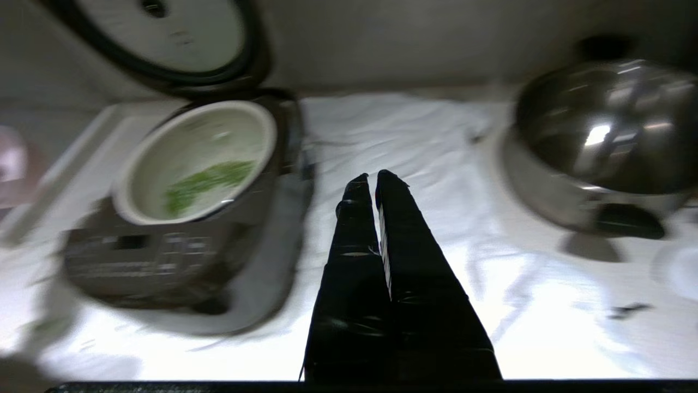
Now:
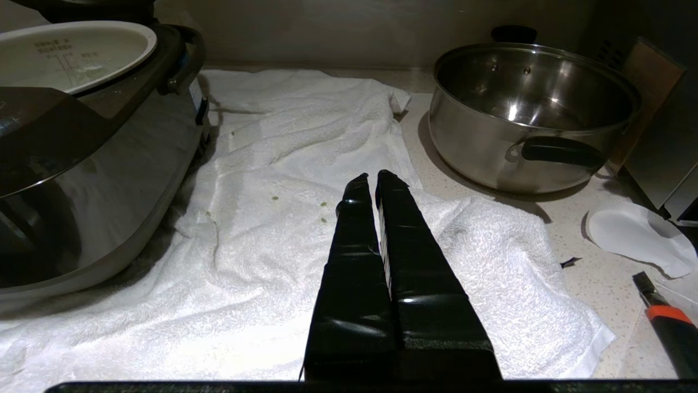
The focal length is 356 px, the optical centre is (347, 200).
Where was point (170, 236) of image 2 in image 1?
[296, 273]
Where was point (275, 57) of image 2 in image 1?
[358, 80]
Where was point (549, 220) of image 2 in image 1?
[619, 260]
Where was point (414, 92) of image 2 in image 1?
[492, 107]
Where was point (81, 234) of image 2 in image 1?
[249, 298]
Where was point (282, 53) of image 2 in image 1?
[363, 76]
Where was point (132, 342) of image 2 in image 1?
[285, 358]
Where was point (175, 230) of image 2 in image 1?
[298, 271]
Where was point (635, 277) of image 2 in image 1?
out of view
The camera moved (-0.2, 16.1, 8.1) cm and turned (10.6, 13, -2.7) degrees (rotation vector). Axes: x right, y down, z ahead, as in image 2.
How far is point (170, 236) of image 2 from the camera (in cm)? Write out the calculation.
In image 1: (296, 273)
Lens distortion: small
Without the rotation = (296, 273) rotated by (-10.6, -13, 2.7) degrees = (198, 348)
Parallax in y = 348 - 236 = 112 px
Pixels from centre = 348 - 200 = 148 px
Depth = (focal length * move down - pixels from centre * move ahead) / parallax = (356 * 16.1 - 148 * 8.1) / 112 = (5731.6 - 1198.8) / 112 = 4532.8 / 112 = 40.5 cm
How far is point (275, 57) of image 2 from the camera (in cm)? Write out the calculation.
In image 1: (358, 80)
Lens distortion: small
Without the rotation = (358, 80) rotated by (-10.6, -13, 2.7) degrees = (281, 147)
Parallax in y = 147 - 57 = 90 px
Pixels from centre = 147 - 200 = -53 px
Depth = (focal length * move down - pixels from centre * move ahead) / parallax = (356 * 16.1 - (-53) * 8.1) / 90 = (5731.6 - (-429.3)) / 90 = 6160.9 / 90 = 68.5 cm
